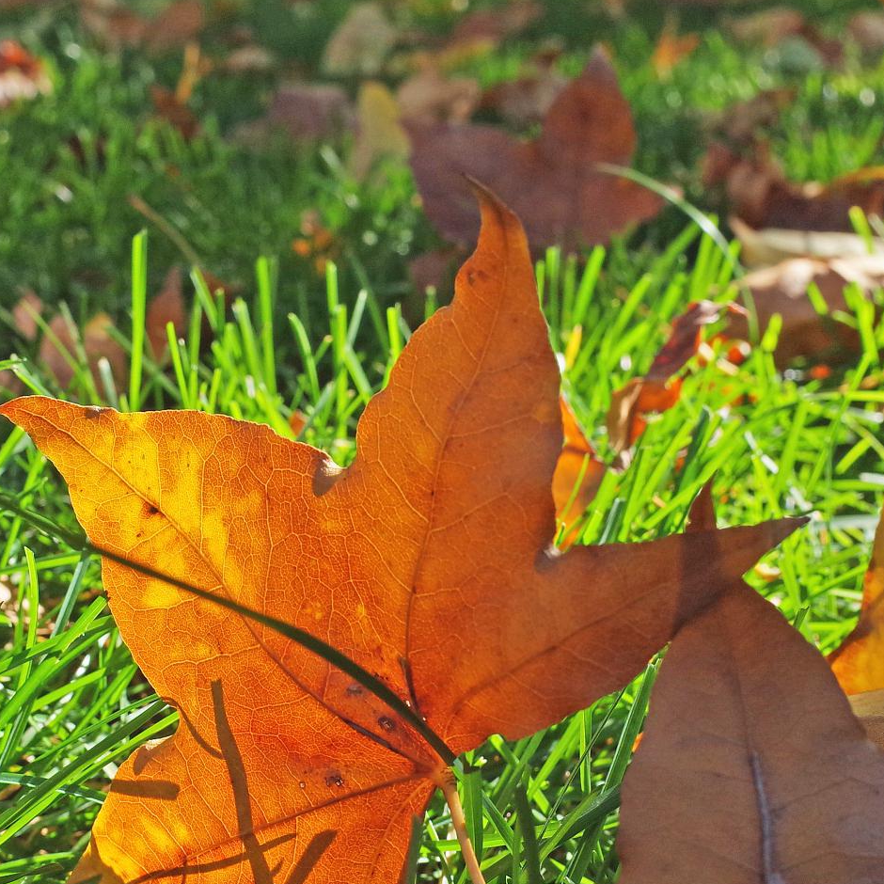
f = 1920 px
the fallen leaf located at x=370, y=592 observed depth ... 29.9 centimetres.
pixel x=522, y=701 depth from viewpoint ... 29.3 centimetres.
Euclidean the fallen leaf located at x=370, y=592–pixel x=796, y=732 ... 6.7 centimetres.
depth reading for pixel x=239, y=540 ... 30.0 centimetres.
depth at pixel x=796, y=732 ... 28.1 centimetres.
